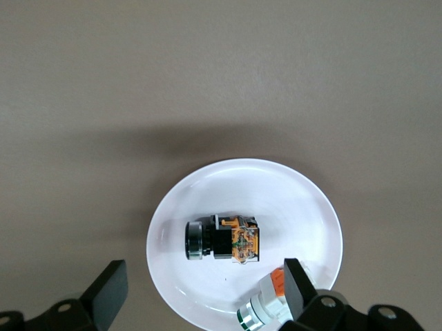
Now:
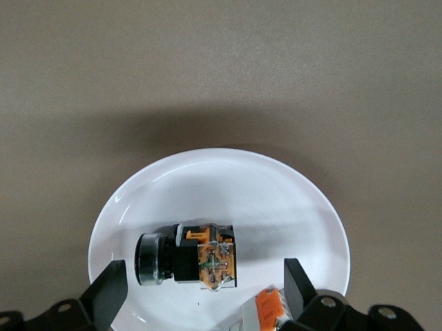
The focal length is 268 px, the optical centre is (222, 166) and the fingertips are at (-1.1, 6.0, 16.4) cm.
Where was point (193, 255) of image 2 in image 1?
[228, 236]
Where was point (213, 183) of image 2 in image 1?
[241, 184]
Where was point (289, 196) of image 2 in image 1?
[298, 195]
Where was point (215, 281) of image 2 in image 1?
[243, 256]
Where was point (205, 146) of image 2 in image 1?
[234, 156]
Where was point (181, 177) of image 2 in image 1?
[217, 180]
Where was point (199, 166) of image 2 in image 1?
[230, 172]
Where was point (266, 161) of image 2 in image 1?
[281, 167]
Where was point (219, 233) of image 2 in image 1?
[245, 221]
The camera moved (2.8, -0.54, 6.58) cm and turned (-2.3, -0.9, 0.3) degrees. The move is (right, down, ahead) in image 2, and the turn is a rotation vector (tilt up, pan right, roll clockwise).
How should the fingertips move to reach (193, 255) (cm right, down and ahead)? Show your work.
Match in image 1: (228, 236)
Lens distortion: small
With the camera's turn undone = (228, 236) rotated by (2.3, 0.9, -0.3) degrees = (232, 225)
Disparity in x = 232 − 193 = 39 px
Pixels from centre = 232 − 222 = 10 px
Depth = (focal length × move right − pixels from centre × move ahead) / disparity = (268 × 2.8 − 10 × 6.58) / 39 = (750.4 − 65.8) / 39 = 684.6 / 39 = 17.6 cm
Right of the camera = (x − centre x) × depth / focal length = (193 − 222) × 17.6 / 268 = -1.9 cm
Down from the camera = (y − centre y) × depth / focal length = (255 − 166) × 17.6 / 268 = 5.8 cm
Offset = (right, down, depth) − fingertips = (-1.9, 5.8, 17.6) − (-1.1, 6.0, 16.4) = (-0.8, -0.2, 1.2) cm
Between the fingers? maybe
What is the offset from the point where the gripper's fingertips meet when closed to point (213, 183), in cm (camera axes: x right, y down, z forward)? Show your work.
Match in image 1: (241, 184)
Lens distortion: small
With the camera's turn undone = (241, 184) rotated by (2.3, 0.9, -0.3) degrees = (245, 173)
Disparity in x = 245 − 213 = 32 px
Pixels from centre = 245 − 222 = 23 px
Depth = (focal length × move right − pixels from centre × move ahead) / disparity = (268 × 2.8 − 23 × 6.58) / 32 = (750.4 − 151.34) / 32 = 599.06 / 32 = 18.7 cm
Right of the camera = (x − centre x) × depth / focal length = (213 − 222) × 18.7 / 268 = -0.6 cm
Down from the camera = (y − centre y) × depth / focal length = (183 − 166) × 18.7 / 268 = 1.2 cm
Offset = (right, down, depth) − fingertips = (-0.6, 1.2, 18.7) − (-1.1, 6.0, 16.4) = (0.5, -4.8, 2.3) cm
Between the fingers? no
